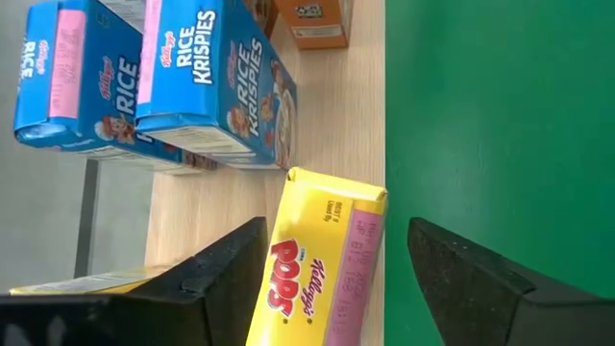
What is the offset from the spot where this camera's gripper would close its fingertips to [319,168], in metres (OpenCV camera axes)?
(-0.003, -0.025, 0.129)

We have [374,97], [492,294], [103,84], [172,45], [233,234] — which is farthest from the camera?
[374,97]

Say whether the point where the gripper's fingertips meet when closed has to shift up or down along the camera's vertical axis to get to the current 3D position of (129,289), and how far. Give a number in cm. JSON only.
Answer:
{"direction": "down", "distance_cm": 3.7}

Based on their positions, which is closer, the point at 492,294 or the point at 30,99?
the point at 492,294

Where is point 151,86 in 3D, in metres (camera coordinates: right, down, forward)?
(-0.068, -0.038, 0.132)

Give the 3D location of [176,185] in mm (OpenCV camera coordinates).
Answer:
(-113, 8, 263)

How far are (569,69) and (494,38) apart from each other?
86mm

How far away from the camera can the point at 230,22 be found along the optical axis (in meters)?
0.143

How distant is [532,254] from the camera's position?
0.325 meters

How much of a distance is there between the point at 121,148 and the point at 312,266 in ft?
0.430

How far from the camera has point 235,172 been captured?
0.254 m

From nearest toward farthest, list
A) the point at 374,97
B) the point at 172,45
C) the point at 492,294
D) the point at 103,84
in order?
the point at 492,294 → the point at 172,45 → the point at 103,84 → the point at 374,97

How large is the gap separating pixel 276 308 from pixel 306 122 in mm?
168

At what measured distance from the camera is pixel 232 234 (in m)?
0.090

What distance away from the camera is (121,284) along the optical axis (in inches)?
6.13

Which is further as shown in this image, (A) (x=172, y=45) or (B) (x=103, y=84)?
(B) (x=103, y=84)

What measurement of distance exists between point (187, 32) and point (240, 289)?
0.111 m

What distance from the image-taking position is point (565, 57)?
348 mm

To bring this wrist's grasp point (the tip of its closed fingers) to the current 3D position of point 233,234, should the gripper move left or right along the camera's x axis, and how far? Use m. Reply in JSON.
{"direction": "left", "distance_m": 0.032}

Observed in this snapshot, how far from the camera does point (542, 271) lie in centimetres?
32.1

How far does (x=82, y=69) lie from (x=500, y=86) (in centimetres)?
39.5

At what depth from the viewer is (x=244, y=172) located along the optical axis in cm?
25.2

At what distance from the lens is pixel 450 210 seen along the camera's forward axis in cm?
34.9

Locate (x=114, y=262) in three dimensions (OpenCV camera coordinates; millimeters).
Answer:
(-893, 396, 1411)

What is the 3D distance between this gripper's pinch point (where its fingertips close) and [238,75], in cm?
9.2

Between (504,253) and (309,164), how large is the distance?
9.66 inches

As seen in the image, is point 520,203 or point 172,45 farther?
point 520,203
